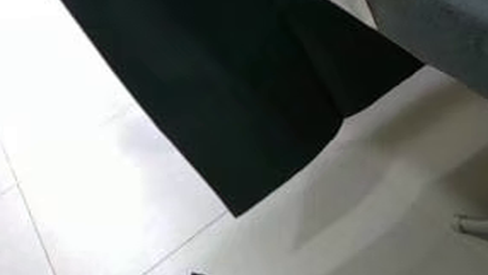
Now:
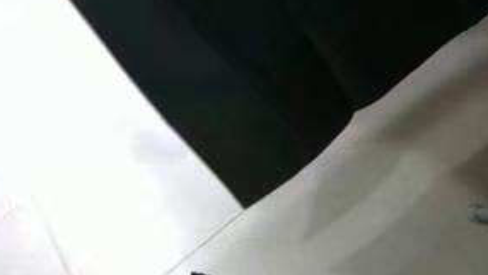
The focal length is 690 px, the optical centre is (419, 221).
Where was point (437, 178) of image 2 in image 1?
[423, 186]
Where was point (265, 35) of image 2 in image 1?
[254, 39]
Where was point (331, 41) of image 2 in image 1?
[321, 48]
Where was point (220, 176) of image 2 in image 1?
[206, 178]
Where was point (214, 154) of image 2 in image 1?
[199, 156]
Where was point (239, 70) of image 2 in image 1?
[227, 74]
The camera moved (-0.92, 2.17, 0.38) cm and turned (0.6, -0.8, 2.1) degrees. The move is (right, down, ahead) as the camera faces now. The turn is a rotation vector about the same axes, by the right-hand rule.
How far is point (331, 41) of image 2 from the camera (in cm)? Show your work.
In image 1: (321, 48)
Lens distortion: small
Corrected for the turn = (321, 48) rotated by (-0.6, 0.8, -2.1) degrees = (325, 59)
Shift in y = 59 - 41 = 18 px
Pixels from centre = 59 - 221 = -162 px
Depth = (focal length × move down - pixels from centre × move ahead) / shift = (690 × 2.17 - (-162) × 0.38) / 18 = (1497.3 - (-61.56)) / 18 = 1558.86 / 18 = 86.6 cm
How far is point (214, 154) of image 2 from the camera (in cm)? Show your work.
In image 1: (199, 156)
Lens distortion: small
Corrected for the turn = (199, 156) rotated by (-0.6, 0.8, -2.1) degrees = (208, 171)
Shift in y = 171 - 154 = 17 px
Pixels from centre = 171 - 221 = -50 px
Depth = (focal length × move down - pixels from centre × move ahead) / shift = (690 × 2.17 - (-50) × 0.38) / 17 = (1497.3 - (-19)) / 17 = 1516.3 / 17 = 89.2 cm
